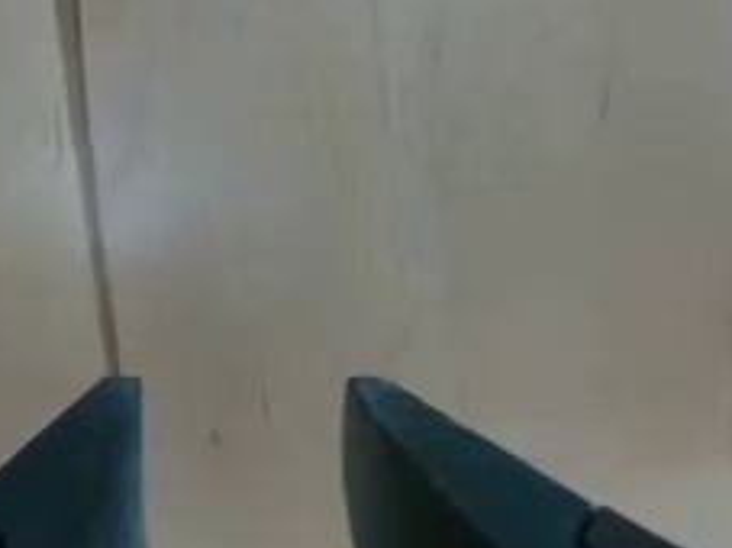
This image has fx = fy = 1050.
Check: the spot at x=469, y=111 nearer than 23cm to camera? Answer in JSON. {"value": true}
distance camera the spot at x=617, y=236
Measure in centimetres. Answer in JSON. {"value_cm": 13.6}
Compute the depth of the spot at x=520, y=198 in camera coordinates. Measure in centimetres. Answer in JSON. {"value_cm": 13.5}
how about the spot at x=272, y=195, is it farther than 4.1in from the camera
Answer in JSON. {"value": true}
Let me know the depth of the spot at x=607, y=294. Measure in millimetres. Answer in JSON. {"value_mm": 136}
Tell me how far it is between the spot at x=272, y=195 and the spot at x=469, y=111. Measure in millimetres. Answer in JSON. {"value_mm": 26}
